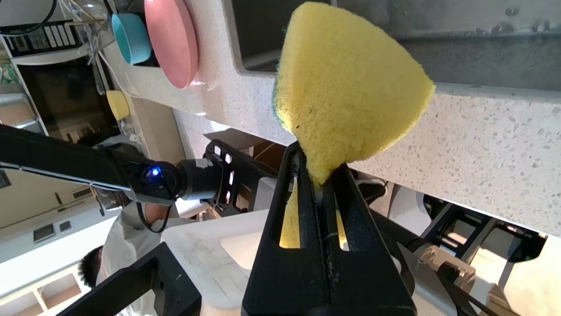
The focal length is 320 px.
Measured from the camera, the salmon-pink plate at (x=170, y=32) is 25.8 inches away.
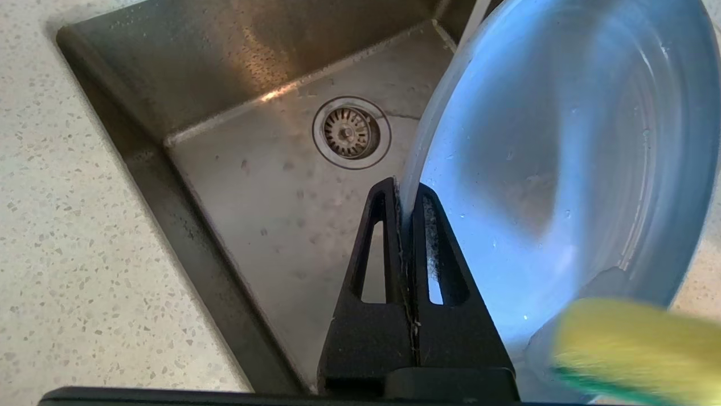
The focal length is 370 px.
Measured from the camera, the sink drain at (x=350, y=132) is 21.0 inches away.
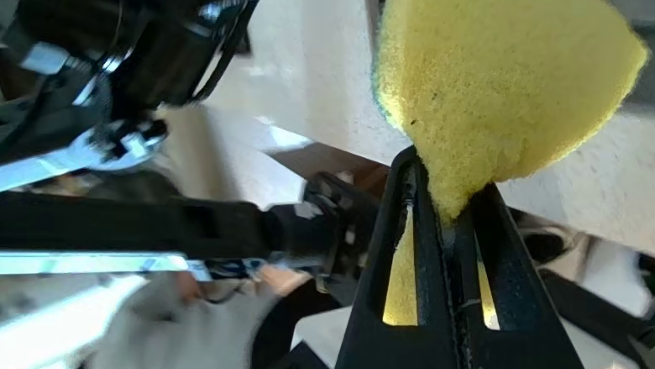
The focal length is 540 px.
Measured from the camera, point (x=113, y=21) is 13.3 inches away.
